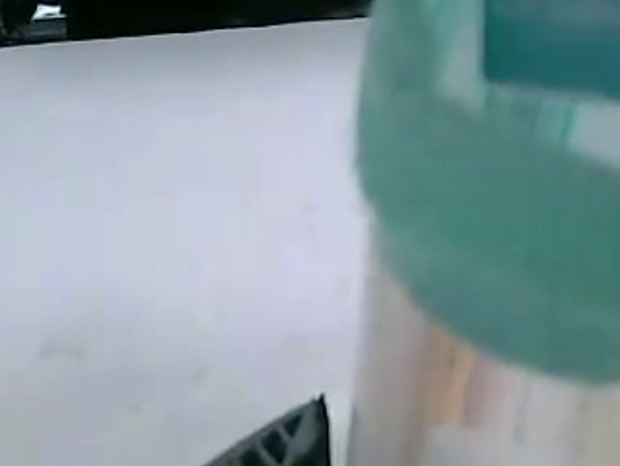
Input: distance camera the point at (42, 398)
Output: 0.31 m or so.
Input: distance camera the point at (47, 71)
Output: 0.45 m or so.
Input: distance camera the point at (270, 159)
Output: 0.40 m or so.
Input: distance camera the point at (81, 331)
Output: 0.33 m or so.
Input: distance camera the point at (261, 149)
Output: 0.41 m or so.
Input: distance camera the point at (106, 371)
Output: 0.31 m or so.
